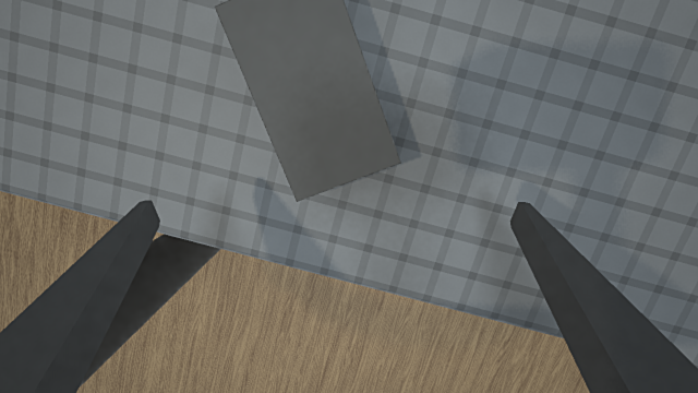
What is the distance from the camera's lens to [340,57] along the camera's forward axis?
11.3 centimetres

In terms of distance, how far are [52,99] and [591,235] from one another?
0.711 feet

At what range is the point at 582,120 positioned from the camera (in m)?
0.139

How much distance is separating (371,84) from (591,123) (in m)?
0.088

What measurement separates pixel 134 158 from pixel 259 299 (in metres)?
1.044

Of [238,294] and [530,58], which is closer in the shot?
[530,58]

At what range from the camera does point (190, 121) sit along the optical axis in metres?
0.144

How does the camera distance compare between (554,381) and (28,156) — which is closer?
(28,156)

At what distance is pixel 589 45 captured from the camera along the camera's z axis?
0.437 feet

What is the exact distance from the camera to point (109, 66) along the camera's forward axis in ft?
0.460

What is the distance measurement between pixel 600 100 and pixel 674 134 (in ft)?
0.103

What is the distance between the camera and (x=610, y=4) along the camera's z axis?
0.427ft

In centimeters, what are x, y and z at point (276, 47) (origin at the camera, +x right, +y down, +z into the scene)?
(-2.2, -4.5, 11.3)

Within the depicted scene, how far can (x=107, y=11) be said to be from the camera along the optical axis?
5.35 inches

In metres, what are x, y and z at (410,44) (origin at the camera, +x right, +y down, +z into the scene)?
(0.022, -0.055, 0.135)

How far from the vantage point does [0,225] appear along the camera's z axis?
1096mm
